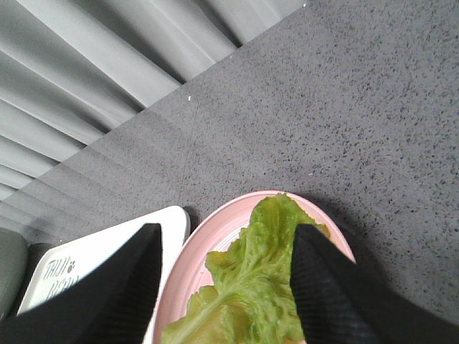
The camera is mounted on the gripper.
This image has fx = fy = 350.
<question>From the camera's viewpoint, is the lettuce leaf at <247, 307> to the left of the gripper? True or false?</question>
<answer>false</answer>
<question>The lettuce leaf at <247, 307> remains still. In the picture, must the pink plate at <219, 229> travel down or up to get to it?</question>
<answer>down</answer>
